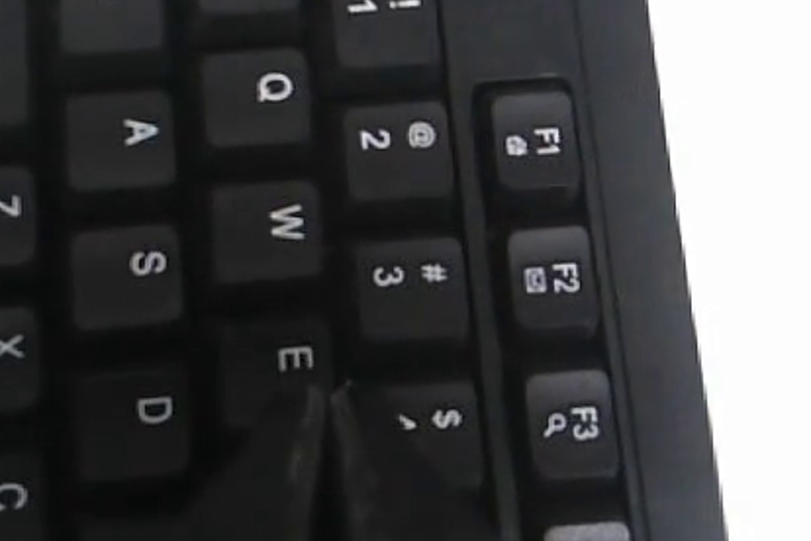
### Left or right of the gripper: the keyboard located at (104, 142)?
That's left.

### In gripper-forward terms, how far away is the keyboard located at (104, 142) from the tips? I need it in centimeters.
2.7 centimeters along the approach axis.

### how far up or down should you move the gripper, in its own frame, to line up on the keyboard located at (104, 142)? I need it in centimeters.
You'd move 4.0 centimeters up.

